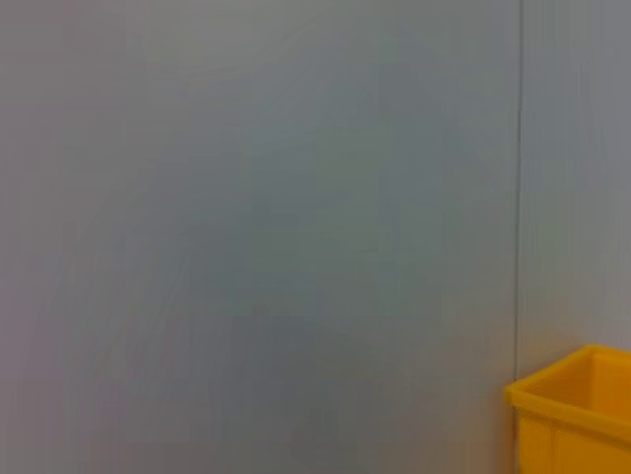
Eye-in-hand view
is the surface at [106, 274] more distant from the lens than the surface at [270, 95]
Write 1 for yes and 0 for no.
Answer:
0
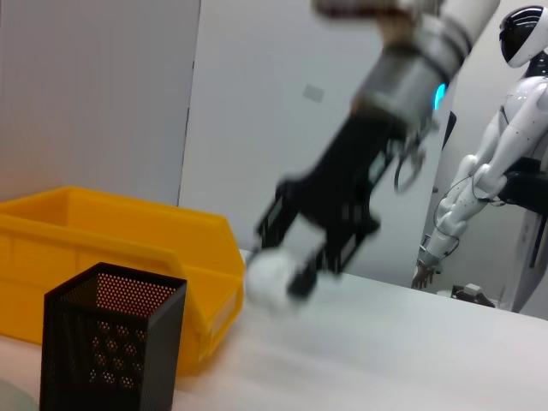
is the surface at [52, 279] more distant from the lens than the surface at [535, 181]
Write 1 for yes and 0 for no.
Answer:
0
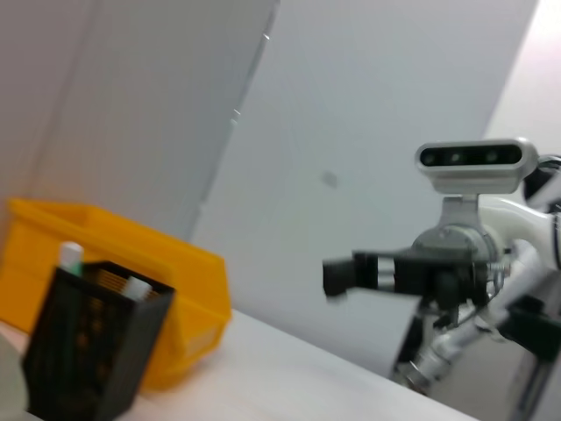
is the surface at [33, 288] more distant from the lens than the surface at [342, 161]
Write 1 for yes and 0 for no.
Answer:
0
